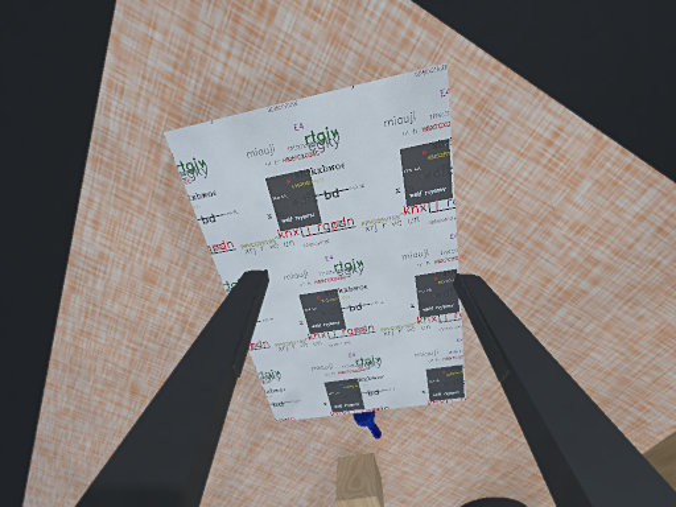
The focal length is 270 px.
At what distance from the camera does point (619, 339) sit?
0.211m

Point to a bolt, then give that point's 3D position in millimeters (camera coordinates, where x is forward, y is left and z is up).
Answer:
[367,420], at (227, -25, -140)

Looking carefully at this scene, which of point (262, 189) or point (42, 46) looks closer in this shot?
point (262, 189)

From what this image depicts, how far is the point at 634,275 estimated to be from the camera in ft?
0.629

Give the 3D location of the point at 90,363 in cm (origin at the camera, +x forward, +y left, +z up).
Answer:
(24.0, 22.0, -9.8)

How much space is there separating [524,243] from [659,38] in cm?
133.7

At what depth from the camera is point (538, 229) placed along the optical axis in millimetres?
183

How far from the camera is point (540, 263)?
19.1 centimetres

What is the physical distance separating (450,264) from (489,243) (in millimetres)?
39

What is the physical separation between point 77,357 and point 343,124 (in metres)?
0.298

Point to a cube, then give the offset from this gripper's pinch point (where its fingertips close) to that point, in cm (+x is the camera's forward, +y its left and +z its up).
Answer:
(358, 482), offset (14.0, -0.9, -19.9)

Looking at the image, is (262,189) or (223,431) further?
(223,431)

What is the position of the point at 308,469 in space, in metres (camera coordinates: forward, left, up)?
(0.279, 0.031, -0.223)

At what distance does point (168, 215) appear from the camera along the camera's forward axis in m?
0.190

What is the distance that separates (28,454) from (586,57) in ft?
11.652

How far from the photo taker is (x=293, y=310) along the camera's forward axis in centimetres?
18.9

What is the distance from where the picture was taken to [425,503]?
0.957 ft

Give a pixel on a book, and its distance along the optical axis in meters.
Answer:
(339,240), 0.169 meters

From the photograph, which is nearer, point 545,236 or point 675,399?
point 545,236

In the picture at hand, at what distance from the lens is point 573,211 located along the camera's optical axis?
17.8 centimetres
